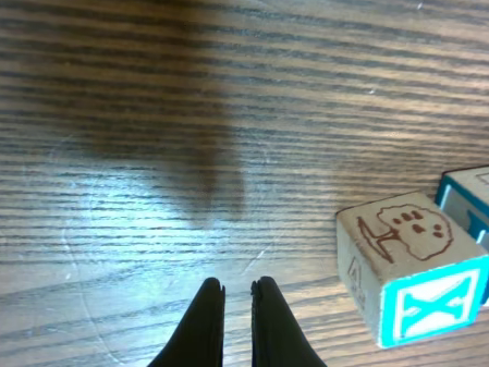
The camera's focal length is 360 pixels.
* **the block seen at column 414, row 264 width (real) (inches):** 1.5
